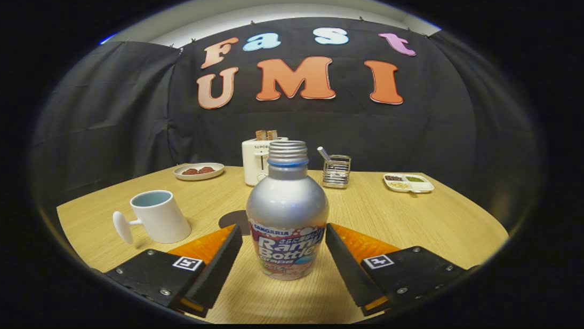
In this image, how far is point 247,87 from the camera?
69.1cm

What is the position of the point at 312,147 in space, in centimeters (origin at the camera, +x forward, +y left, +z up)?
(72.9, -8.8, 8.4)

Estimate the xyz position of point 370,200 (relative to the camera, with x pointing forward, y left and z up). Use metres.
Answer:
(0.379, -0.188, -0.096)

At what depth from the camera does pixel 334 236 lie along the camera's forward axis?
0.403ft

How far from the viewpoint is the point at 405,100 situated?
57.6 cm

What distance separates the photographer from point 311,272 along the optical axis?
0.168 meters

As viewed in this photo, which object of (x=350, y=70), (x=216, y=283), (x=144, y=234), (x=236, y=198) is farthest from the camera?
(x=350, y=70)

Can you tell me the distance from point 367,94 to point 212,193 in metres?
0.689

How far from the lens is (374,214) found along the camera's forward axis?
313 mm

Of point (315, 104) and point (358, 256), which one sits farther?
point (315, 104)

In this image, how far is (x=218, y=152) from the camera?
821 mm

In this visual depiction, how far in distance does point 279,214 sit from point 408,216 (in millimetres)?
313

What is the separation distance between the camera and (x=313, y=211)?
11.9 cm

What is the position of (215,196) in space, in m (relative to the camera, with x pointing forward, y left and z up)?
(0.412, 0.195, -0.093)

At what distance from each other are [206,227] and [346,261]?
263 mm

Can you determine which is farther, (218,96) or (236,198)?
(218,96)

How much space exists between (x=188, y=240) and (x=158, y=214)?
75 mm

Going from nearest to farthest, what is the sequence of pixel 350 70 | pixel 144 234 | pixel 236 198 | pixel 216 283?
pixel 216 283 < pixel 144 234 < pixel 236 198 < pixel 350 70

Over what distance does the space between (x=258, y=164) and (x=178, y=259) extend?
41.3cm

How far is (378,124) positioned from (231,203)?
63.2cm

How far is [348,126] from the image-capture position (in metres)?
0.671

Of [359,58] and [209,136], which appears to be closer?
[359,58]

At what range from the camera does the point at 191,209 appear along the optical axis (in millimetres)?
328
